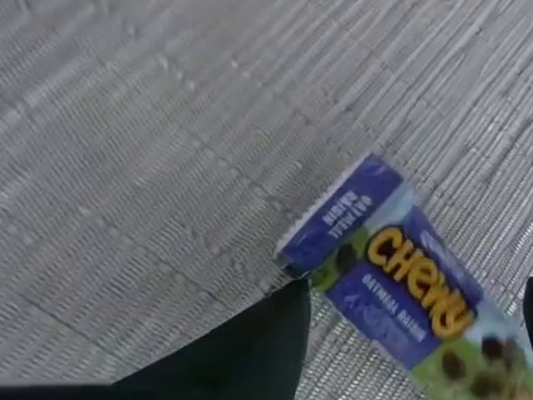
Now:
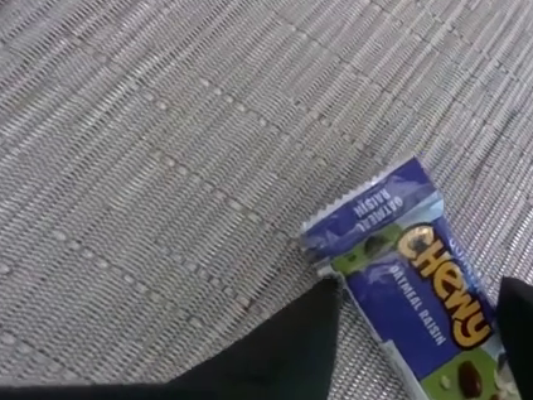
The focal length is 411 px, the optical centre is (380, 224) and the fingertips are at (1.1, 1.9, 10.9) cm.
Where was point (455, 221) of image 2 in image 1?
[464, 224]
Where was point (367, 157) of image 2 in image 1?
[389, 154]
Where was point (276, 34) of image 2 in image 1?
[308, 20]
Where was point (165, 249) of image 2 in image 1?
[189, 231]
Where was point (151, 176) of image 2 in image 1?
[178, 156]
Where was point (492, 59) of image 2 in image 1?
[513, 66]
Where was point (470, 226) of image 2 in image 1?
[479, 229]
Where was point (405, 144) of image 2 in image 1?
[425, 144]
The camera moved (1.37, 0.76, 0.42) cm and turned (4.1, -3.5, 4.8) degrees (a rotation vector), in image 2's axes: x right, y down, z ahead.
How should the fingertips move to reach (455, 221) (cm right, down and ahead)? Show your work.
Match in image 1: (464, 224)
Lens distortion: small
Corrected for the turn = (464, 224) rotated by (-4.1, 3.5, -4.8) degrees = (492, 245)
Shift in x = 492 - 455 = 37 px
Pixels from centre = 492 - 380 = 112 px
Depth = (focal length * move right - pixels from centre * move ahead) / shift = (411 * 1.37 - 112 * 0.42) / 37 = (563.07 - 47.04) / 37 = 516.03 / 37 = 13.9 cm
Right of the camera = (x - centre x) * depth / focal length = (455 - 380) * 13.9 / 411 = 2.5 cm
Down from the camera = (y - centre y) * depth / focal length = (221 - 224) * 13.9 / 411 = -0.1 cm
From the fingertips = (right, down, depth) - fingertips = (2.5, -0.1, 13.9) - (1.1, 1.9, 10.9) = (1.4, -2.0, 3.0) cm
Between the fingers? no
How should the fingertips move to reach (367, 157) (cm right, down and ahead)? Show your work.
Match in image 1: (389, 154)
Lens distortion: small
Corrected for the turn = (389, 154) rotated by (-4.1, 3.5, -4.8) degrees = (409, 182)
Shift in x = 409 - 367 = 42 px
Pixels from centre = 409 - 380 = 29 px
Depth = (focal length * move right - pixels from centre * move ahead) / shift = (411 * 1.37 - 29 * 0.42) / 42 = (563.07 - 12.18) / 42 = 550.89 / 42 = 13.1 cm
Right of the camera = (x - centre x) * depth / focal length = (367 - 380) * 13.1 / 411 = -0.4 cm
Down from the camera = (y - centre y) * depth / focal length = (157 - 224) * 13.1 / 411 = -2.1 cm
From the fingertips = (right, down, depth) - fingertips = (-0.4, -2.1, 13.1) - (1.1, 1.9, 10.9) = (-1.5, -4.0, 2.2) cm
Between the fingers? no
